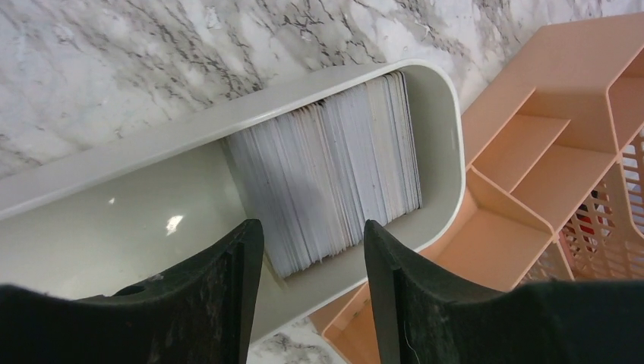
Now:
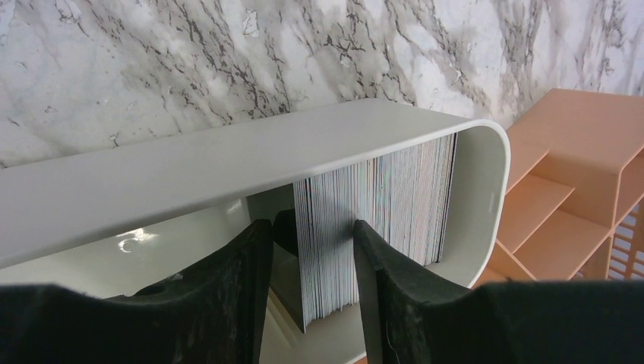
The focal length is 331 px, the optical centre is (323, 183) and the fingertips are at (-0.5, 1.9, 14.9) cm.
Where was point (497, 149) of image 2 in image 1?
[441, 86]
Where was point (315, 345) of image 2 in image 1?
[297, 295]
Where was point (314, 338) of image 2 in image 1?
[294, 290]
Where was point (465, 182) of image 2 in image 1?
[424, 123]
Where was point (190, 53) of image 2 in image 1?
[166, 52]
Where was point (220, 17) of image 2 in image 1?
[184, 17]
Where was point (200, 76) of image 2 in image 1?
[178, 70]
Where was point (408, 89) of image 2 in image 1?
[376, 51]
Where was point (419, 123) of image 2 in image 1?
[360, 71]
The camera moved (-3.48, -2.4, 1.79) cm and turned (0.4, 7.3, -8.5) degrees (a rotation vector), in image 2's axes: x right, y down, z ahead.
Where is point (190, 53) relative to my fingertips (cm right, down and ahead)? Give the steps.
In image 1: (166, 52)
Lens distortion: small
Corrected for the turn = (166, 52) rotated by (-0.4, -7.3, 8.5) degrees = (135, 19)
Parallax in x = 135 − 190 = -55 px
Pixels from centre = 135 − 323 = -188 px
Depth = (focal length × move right − pixels from centre × move ahead) ÷ parallax = (331 × (-3.48) − (-188) × 1.79) ÷ (-55) = (-1151.88 − (-336.52)) ÷ (-55) = -815.36 ÷ (-55) = 14.8 cm
Right of the camera = (x − centre x) × depth ÷ focal length = (190 − 323) × 14.8 ÷ 331 = -5.9 cm
Down from the camera = (y − centre y) × depth ÷ focal length = (53 − 183) × 14.8 ÷ 331 = -5.8 cm
From the fingertips = (right, down, depth) − fingertips = (-5.9, -5.8, 14.8) − (-0.5, 1.9, 14.9) = (-5.4, -7.7, -0.1) cm
Between the fingers? no
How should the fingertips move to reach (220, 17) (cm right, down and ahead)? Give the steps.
In image 1: (184, 17)
Lens distortion: small
Corrected for the turn = (184, 17) rotated by (-0.4, -7.3, 8.5) degrees = (160, -13)
Parallax in x = 160 − 220 = -60 px
Pixels from centre = 160 − 323 = -163 px
Depth = (focal length × move right − pixels from centre × move ahead) ÷ parallax = (331 × (-3.48) − (-163) × 1.79) ÷ (-60) = (-1151.88 − (-291.77)) ÷ (-60) = -860.11 ÷ (-60) = 14.3 cm
Right of the camera = (x − centre x) × depth ÷ focal length = (220 − 323) × 14.3 ÷ 331 = -4.4 cm
Down from the camera = (y − centre y) × depth ÷ focal length = (17 − 183) × 14.3 ÷ 331 = -7.2 cm
From the fingertips = (right, down, depth) − fingertips = (-4.4, -7.2, 14.3) − (-0.5, 1.9, 14.9) = (-3.9, -9.1, -0.6) cm
Between the fingers? no
